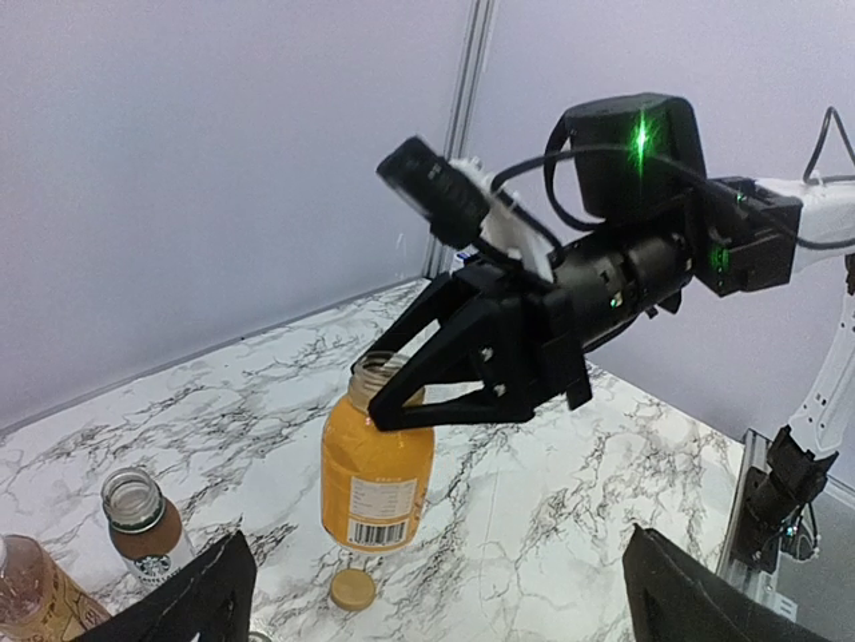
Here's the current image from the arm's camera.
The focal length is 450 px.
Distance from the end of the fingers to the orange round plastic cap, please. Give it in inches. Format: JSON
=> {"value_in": 12.3}
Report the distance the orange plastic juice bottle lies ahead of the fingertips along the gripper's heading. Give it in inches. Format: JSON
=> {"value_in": 4.4}
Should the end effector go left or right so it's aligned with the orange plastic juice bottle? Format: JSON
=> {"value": "left"}
